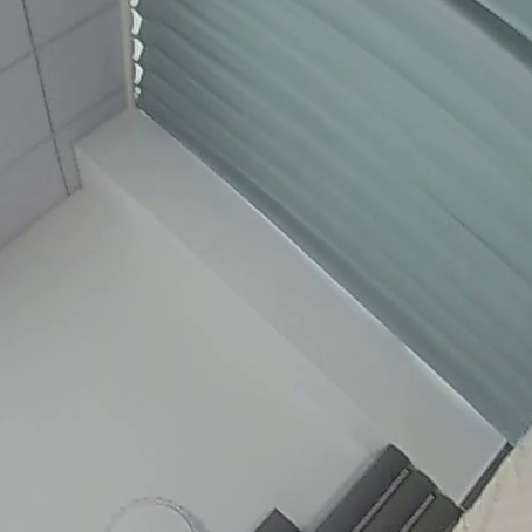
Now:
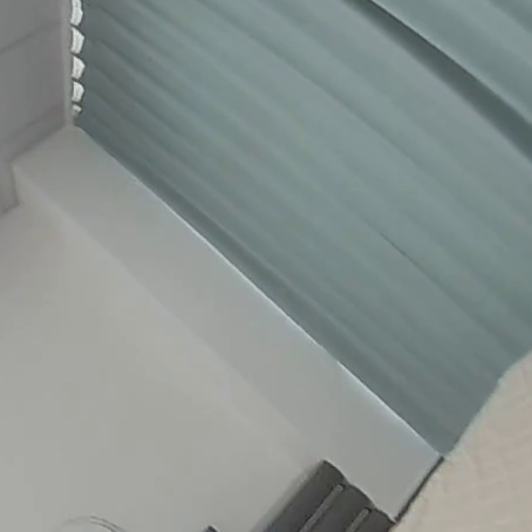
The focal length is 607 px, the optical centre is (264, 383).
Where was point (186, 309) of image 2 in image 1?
[252, 291]
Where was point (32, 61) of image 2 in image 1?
[93, 43]
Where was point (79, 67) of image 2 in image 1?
[138, 48]
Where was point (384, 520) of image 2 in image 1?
[452, 506]
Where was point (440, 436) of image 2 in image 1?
[510, 421]
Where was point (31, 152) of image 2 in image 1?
[93, 135]
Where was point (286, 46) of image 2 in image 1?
[352, 24]
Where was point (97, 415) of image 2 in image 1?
[163, 396]
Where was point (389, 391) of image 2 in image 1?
[456, 375]
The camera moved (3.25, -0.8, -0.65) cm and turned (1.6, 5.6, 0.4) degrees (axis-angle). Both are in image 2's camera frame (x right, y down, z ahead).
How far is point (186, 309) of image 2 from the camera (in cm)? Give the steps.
Match in image 1: (252, 291)
Lens distortion: small
Corrected for the turn = (252, 291) rotated by (-1.6, -5.6, -0.4) degrees = (192, 308)
Shift in x = 192 − 186 = 6 px, too small to triangulate
Estimated depth ≈ 317.9 cm
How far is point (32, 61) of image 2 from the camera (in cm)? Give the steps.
Match in image 1: (93, 43)
Lens distortion: too large to triangulate
Estimated depth ≈ 272.6 cm
